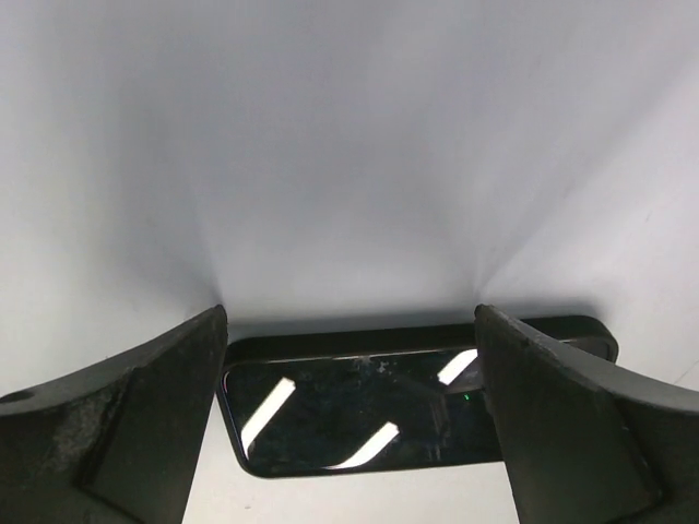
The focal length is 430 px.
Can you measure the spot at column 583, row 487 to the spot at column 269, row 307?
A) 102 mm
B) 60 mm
A) 102 mm
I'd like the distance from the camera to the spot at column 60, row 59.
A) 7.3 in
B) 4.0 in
B) 4.0 in
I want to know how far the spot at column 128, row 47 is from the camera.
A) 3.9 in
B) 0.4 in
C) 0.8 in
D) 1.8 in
A) 3.9 in
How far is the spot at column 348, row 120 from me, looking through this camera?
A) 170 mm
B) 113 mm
B) 113 mm
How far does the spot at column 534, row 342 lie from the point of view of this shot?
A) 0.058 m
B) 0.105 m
B) 0.105 m
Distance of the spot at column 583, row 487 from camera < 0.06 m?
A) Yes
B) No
B) No
